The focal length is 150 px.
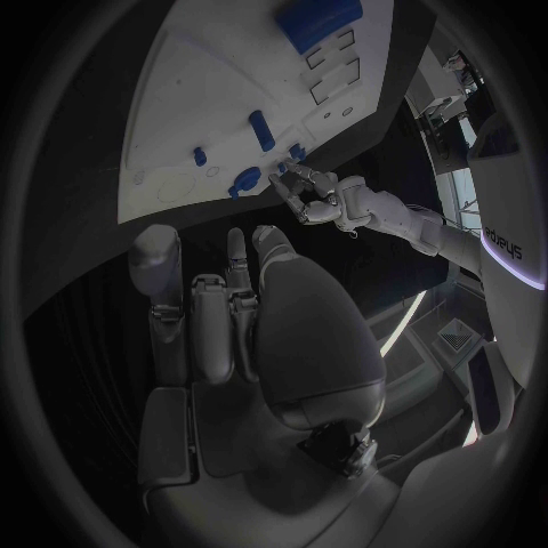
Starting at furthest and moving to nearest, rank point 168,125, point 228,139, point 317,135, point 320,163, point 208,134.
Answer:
1. point 320,163
2. point 317,135
3. point 228,139
4. point 208,134
5. point 168,125

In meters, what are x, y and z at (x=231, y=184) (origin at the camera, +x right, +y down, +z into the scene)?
(-0.082, -0.149, 0.295)

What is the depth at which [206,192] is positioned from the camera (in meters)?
0.264

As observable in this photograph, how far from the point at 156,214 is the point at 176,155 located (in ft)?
0.442

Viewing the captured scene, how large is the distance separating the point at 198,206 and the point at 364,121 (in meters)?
0.448

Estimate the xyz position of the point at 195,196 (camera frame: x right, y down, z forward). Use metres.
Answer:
(-0.140, -0.115, 0.255)

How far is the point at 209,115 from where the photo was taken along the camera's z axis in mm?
108

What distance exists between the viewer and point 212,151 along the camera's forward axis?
162mm

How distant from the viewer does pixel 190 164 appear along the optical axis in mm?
155

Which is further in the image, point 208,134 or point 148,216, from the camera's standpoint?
point 148,216

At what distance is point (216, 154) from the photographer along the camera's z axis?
0.571 ft

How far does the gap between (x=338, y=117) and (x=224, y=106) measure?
23.4 centimetres

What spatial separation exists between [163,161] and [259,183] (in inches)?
11.30

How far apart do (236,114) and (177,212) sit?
21.0cm

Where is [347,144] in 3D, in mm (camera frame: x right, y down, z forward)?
(256, -342, 403)

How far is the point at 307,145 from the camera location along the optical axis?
29.1cm

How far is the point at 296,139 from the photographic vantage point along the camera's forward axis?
25.0 cm

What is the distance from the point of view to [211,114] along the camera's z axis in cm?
10.8

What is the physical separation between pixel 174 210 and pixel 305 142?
0.938 ft

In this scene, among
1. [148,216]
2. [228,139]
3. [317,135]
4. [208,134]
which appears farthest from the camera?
[317,135]

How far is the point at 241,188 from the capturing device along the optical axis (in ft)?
1.015

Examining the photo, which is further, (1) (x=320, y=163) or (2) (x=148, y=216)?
(1) (x=320, y=163)

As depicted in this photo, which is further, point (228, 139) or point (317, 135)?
point (317, 135)
